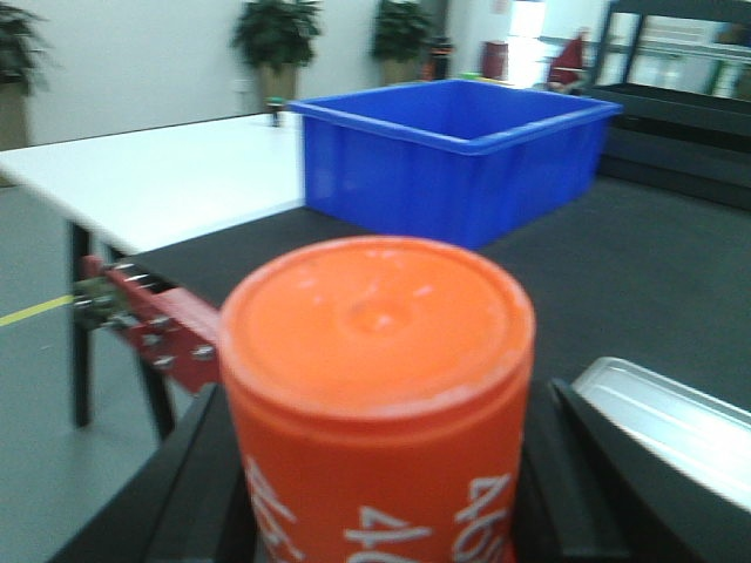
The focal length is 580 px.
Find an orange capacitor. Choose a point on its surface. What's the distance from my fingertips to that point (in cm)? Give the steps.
Where the fingertips would meet: pixel (374, 405), depth ≈ 12.0 cm
Orange capacitor: pixel (376, 340), depth ≈ 8.1 cm
Forward = object depth − fingertip depth = 8.1 − 12.0 = -3.9 cm
Right of the fingertips ≈ 0.0 cm
Down from the fingertips ≈ -1.9 cm
Straight-line distance = √(forward² + right² + down²) = √((-3.9)² + 0.0² + (-1.9)²) = 4.3 cm
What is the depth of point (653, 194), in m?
1.081
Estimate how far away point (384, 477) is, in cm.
7.2
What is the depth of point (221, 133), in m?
1.591
